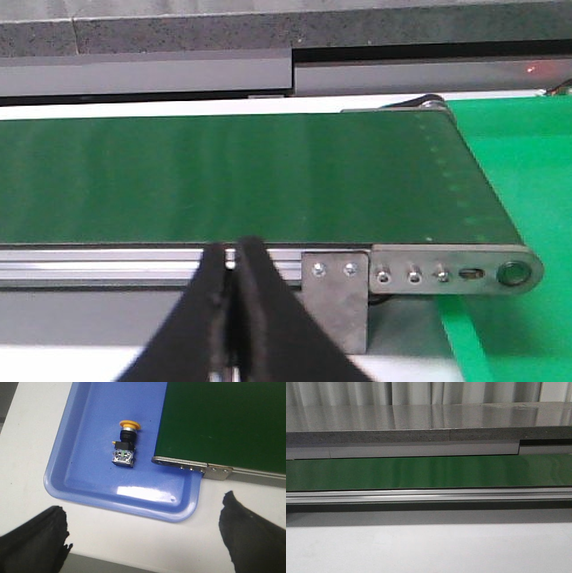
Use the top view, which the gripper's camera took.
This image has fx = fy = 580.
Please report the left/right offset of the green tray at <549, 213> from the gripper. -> 0.222 meters to the right.
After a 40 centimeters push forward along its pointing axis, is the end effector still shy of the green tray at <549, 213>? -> Nope.
